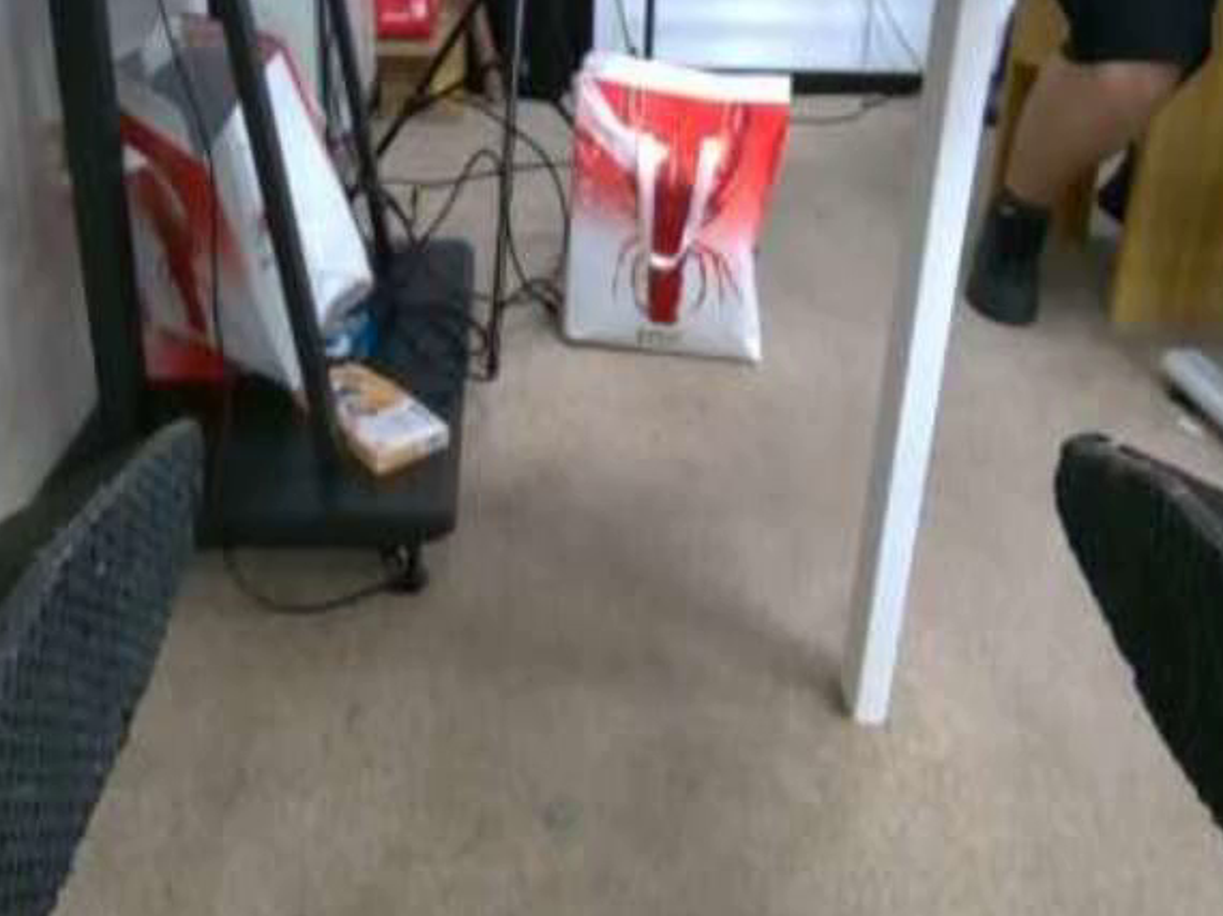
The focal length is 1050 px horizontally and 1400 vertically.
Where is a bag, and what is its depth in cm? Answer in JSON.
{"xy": [679, 146], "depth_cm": 143.4}
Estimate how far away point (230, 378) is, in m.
1.21
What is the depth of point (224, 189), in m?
1.02
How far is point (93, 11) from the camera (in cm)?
93.4
